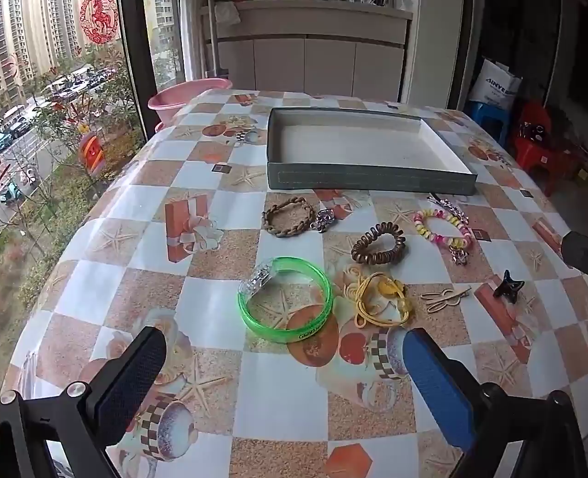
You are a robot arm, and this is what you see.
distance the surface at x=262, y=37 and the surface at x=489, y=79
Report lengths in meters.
1.369 meters
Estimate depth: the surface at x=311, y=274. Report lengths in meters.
0.243 meters
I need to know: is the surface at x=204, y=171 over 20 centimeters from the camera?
yes
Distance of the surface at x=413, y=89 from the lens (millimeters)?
1345 millimeters
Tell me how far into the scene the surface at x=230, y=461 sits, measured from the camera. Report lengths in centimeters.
13.8 centimeters
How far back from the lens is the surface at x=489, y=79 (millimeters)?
1206 millimeters
